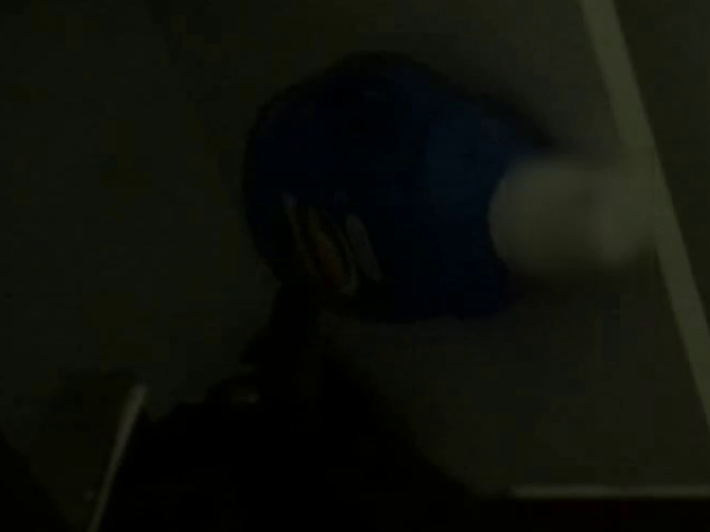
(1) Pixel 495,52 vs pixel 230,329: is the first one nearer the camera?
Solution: Yep
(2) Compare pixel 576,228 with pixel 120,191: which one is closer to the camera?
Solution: pixel 576,228
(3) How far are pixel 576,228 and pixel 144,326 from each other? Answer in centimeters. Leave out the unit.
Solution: 29.2
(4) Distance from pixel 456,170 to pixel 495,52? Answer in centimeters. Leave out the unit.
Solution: 3.4
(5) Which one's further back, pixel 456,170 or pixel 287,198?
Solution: pixel 287,198
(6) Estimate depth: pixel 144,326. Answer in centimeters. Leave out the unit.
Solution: 40.5
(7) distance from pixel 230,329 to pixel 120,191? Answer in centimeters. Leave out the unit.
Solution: 9.0
